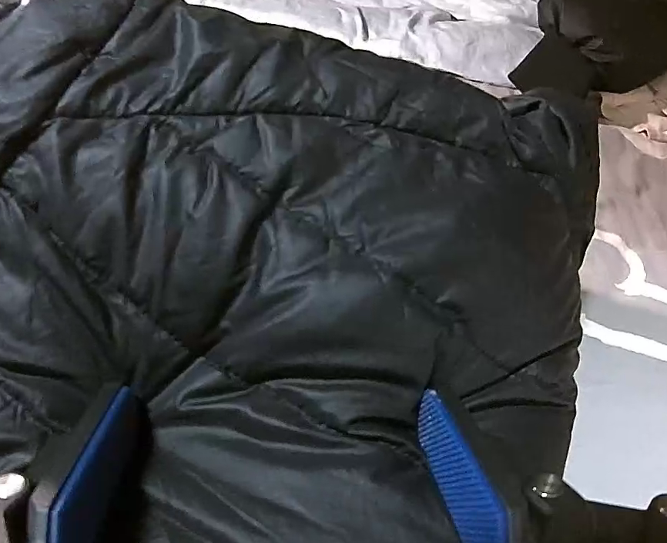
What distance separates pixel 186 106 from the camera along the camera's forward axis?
0.129 metres

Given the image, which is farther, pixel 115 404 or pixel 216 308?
pixel 216 308

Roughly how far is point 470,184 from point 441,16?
23.86 inches

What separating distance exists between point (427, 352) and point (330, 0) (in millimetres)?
762

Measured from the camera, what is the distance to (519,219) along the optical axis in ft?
0.458

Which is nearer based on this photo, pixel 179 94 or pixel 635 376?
pixel 179 94

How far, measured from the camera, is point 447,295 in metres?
0.126

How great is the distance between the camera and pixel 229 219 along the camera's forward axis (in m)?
0.119

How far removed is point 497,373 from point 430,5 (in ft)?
2.262

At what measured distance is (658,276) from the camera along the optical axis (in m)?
0.278

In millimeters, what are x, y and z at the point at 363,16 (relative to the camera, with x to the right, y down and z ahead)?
(55, -383, 642)

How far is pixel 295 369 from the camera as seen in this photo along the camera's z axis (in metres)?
0.114

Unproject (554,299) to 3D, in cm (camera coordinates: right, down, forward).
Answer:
(7.1, 0.9, 13.9)

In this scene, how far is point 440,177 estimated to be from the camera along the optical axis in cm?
13.4

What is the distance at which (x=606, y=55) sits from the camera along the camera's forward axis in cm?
44.2

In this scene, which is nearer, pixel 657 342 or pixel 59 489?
pixel 59 489

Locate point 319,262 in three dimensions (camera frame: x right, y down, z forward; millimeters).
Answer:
(-4, -2, 121)

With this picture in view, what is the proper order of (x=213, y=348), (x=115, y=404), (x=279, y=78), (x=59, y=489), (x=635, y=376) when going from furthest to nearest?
(x=635, y=376), (x=279, y=78), (x=213, y=348), (x=115, y=404), (x=59, y=489)

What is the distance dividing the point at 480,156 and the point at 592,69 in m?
0.458

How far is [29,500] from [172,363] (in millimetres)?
57

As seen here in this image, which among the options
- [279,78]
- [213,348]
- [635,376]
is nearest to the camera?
[213,348]

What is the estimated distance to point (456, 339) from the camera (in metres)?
0.125

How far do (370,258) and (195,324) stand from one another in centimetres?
4.8
